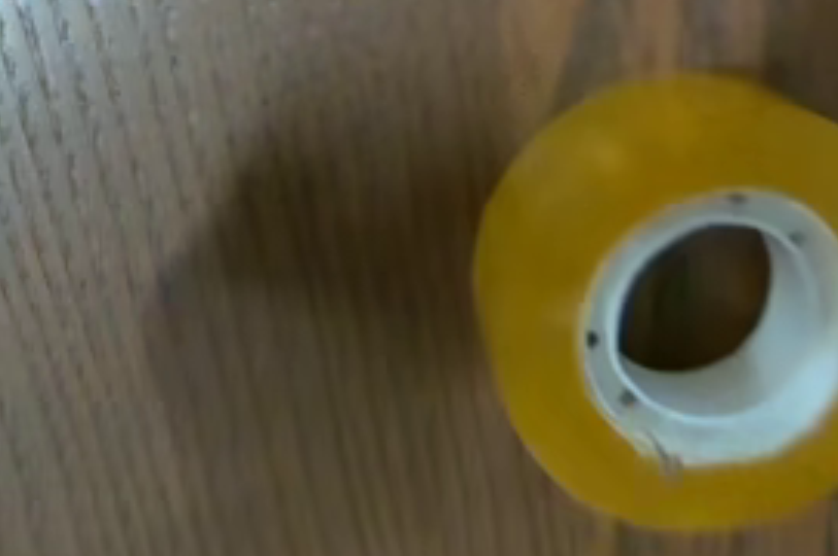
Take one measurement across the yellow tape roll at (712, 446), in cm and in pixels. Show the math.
Physical size ≈ 5.6 cm
Edges: (706, 78), (706, 526)
Size in the image = 526 - 78 = 448 px
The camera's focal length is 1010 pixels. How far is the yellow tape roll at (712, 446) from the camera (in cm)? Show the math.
Distance = focal length * physical size / size in the image = 1010 * 5.6 / 448 = 12.6 cm
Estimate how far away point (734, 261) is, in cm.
13.3
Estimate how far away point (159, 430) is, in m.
0.136
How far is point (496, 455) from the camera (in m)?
0.141
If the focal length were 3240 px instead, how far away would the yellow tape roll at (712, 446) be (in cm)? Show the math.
Distance = focal length * physical size / size in the image = 3240 * 5.6 / 448 = 40.5 cm
